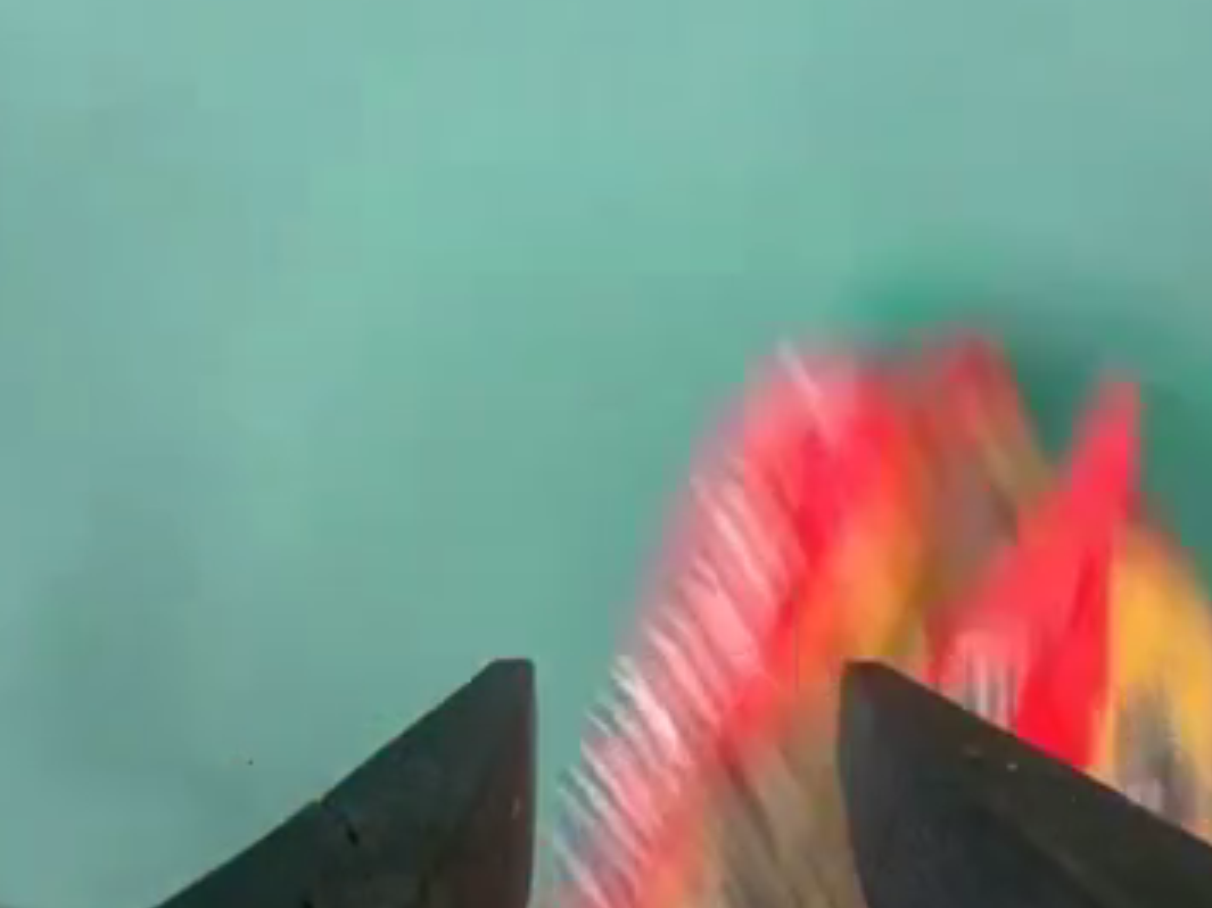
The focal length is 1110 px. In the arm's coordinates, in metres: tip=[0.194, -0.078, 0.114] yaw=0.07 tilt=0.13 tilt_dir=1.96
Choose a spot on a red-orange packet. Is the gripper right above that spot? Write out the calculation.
Red-orange packet: at (855, 578)
Spot straight below the gripper: (667, 484)
Gap right in the picture: about 0.034 m
Gap up in the picture: about -0.013 m
Picture right, in the arm's axes = (cos(yaw), sin(yaw)) = (cos(0.07), sin(0.07)) = (0.998, 0.070)
Picture up, in the arm's axes = (-sin(yaw), cos(yaw)) = (-0.070, 0.998)
Move = gap right * picture right + gap up * picture up = 0.034 * (0.998, 0.070) + (-0.013) * (-0.070, 0.998) = (0.035, -0.011) m
Goal = tip + move = (0.194, -0.078) + (0.035, -0.011) = (0.229, -0.089) m
Length of the move = sqrt(0.035^2 + (-0.011)^2) = 0.037 m
Lined up (within 0.02 m)? 0.037 >= 0.02, so no
